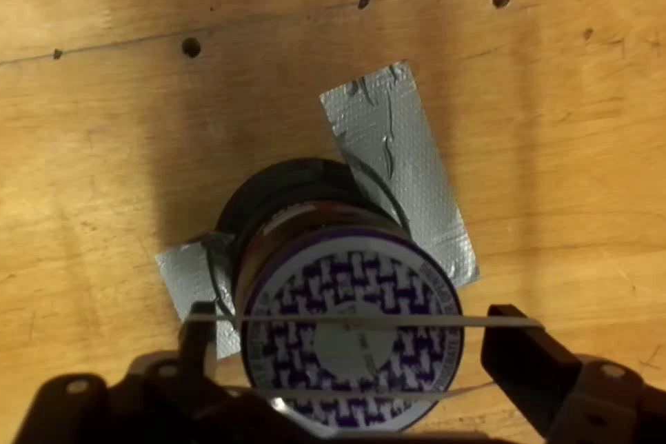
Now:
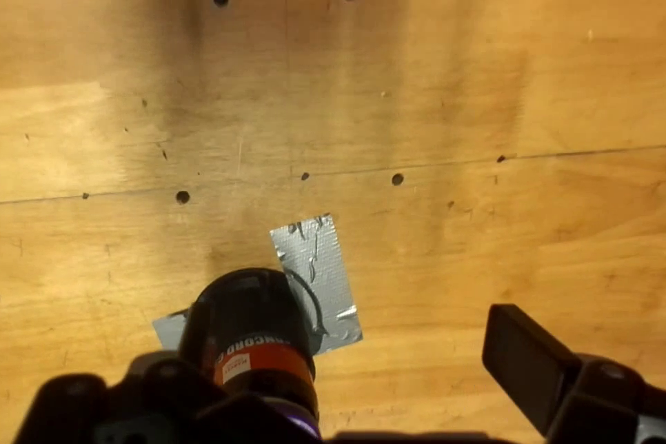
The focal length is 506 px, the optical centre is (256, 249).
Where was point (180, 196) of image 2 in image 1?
[187, 46]
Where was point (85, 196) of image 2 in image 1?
[56, 54]
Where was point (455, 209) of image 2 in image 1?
[596, 42]
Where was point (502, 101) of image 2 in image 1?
out of view
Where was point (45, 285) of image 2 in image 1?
[4, 201]
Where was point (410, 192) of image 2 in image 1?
[522, 16]
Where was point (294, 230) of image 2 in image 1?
[356, 91]
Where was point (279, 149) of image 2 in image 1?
out of view
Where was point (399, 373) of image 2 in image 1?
hidden
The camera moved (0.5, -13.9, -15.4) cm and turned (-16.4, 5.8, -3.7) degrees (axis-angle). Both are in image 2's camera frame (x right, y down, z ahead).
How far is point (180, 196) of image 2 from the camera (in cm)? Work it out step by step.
Same point in image 1: (187, 46)
Lens distortion: small
Corrected for the turn = (187, 46) rotated by (16.4, -5.8, 3.7) degrees = (137, -164)
Parallax in y = -164 − 196 = -360 px
Pixels from centre = -164 − 249 = -413 px
Depth = (focal length × move down − pixels from centre × move ahead) / parallax = (506 × (-13.9) − (-413) × (-15.4)) / (-360) = (-7033.4 − 6360.2) / (-360) = -13393.6 / (-360) = 37.2 cm
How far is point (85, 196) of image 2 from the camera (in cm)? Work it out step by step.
Same point in image 1: (56, 54)
Lens distortion: small
Corrected for the turn = (56, 54) rotated by (16.4, -5.8, 3.7) degrees = (-29, -175)
Parallax in y = -175 − 196 = -371 px
Pixels from centre = -175 − 249 = -424 px
Depth = (focal length × move down − pixels from centre × move ahead) / parallax = (506 × (-13.9) − (-424) × (-15.4)) / (-371) = (-7033.4 − 6529.6) / (-371) = -13563 / (-371) = 36.6 cm
